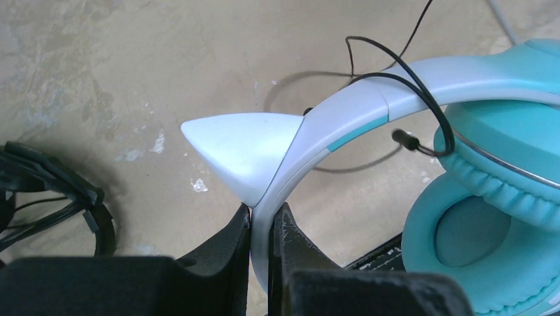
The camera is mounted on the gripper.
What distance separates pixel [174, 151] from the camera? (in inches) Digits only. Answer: 13.6
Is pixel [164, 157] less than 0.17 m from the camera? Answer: No
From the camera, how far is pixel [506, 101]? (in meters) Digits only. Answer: 0.095
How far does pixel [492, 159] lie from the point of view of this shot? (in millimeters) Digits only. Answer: 96
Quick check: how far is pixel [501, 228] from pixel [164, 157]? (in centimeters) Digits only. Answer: 32.7
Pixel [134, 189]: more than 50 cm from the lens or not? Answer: No
